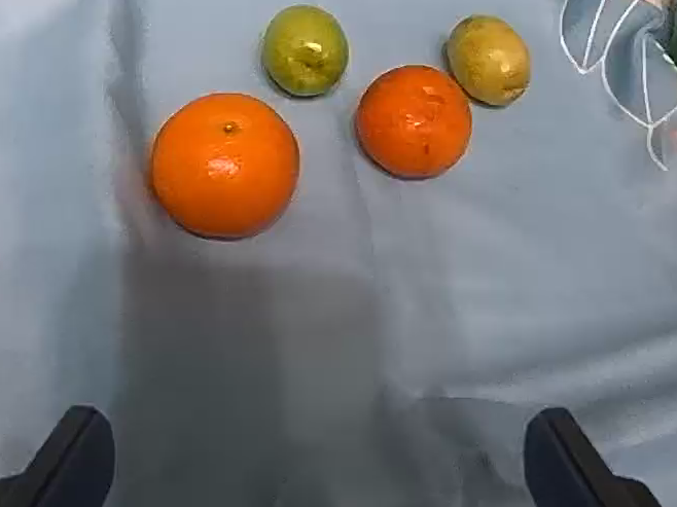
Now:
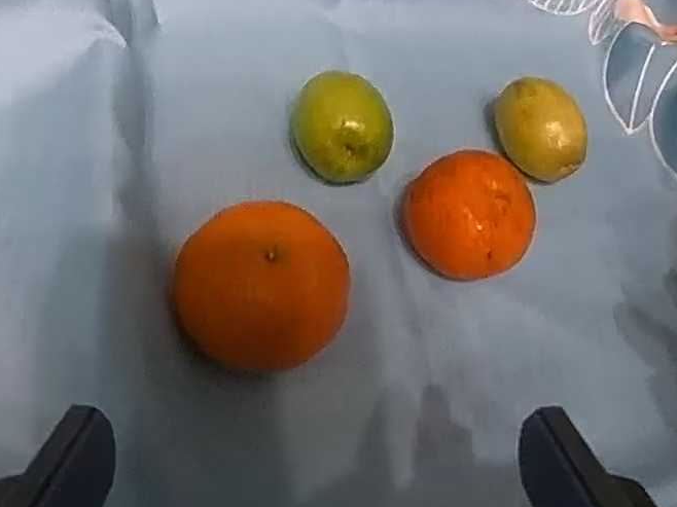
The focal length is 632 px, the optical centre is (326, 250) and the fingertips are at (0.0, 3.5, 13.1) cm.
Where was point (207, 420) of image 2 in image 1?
[176, 276]
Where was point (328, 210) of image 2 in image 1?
[291, 119]
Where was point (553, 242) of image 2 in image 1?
[493, 155]
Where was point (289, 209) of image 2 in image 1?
[249, 100]
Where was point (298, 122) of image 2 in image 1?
[267, 47]
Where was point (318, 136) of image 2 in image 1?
[281, 54]
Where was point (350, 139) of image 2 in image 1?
[309, 57]
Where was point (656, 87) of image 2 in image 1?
[609, 32]
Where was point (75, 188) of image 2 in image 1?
[73, 97]
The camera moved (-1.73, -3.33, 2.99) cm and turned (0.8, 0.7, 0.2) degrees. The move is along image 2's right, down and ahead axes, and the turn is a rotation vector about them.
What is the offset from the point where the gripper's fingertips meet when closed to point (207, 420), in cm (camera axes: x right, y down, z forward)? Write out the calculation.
Same point in image 1: (176, 276)
Lens distortion: small
Corrected for the turn = (176, 276) rotated by (-0.8, -0.7, -0.2) degrees = (168, 285)
Parallax in y = 285 − 420 = -135 px
Pixels from centre = 285 − 250 = 35 px
Depth = (focal length × move down − pixels from centre × move ahead) ÷ parallax = (632 × (-3.33) − 35 × 2.99) ÷ (-135) = (-2104.56 − 104.65) ÷ (-135) = -2209.21 ÷ (-135) = 16.4 cm
Right of the camera ≈ -3.2 cm
Down from the camera ≈ 4.5 cm
Offset = (right, down, depth) − fingertips = (-3.2, 4.5, 16.4) − (0.0, 3.5, 13.1) = (-3.2, 1.0, 3.3) cm
Would the fingertips close on that exact spot? no
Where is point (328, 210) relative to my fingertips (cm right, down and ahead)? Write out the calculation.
Same point in image 1: (291, 119)
Lens distortion: small
Corrected for the turn = (291, 119) rotated by (-0.8, -0.7, -0.2) degrees = (283, 128)
Parallax in y = 128 − 210 = -82 px
Pixels from centre = 128 − 250 = -122 px
Depth = (focal length × move down − pixels from centre × move ahead) ÷ parallax = (632 × (-3.33) − (-122) × 2.99) ÷ (-82) = (-2104.56 − (-364.78)) ÷ (-82) = -1739.78 ÷ (-82) = 21.2 cm
Right of the camera = (x − centre x) × depth ÷ focal length = (328 − 326) × 21.2 ÷ 632 = 0.1 cm
Down from the camera = (y − centre y) × depth ÷ focal length = (210 − 250) × 21.2 ÷ 632 = -1.3 cm
Offset = (right, down, depth) − fingertips = (0.1, -1.3, 21.2) − (0.0, 3.5, 13.1) = (0.1, -4.8, 8.1) cm
Would the fingertips close on that exact spot? no
